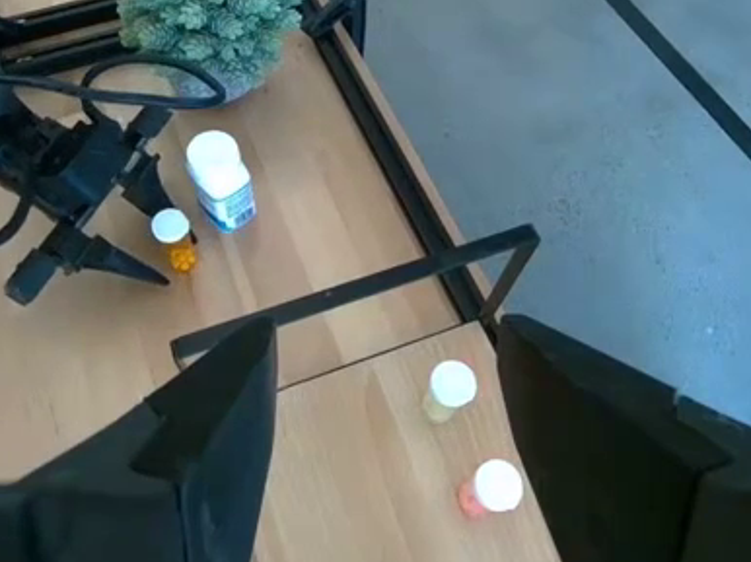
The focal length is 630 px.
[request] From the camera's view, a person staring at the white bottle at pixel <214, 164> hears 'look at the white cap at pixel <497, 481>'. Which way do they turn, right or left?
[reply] Right
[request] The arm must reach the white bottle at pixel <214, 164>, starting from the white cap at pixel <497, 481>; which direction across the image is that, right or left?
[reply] Left
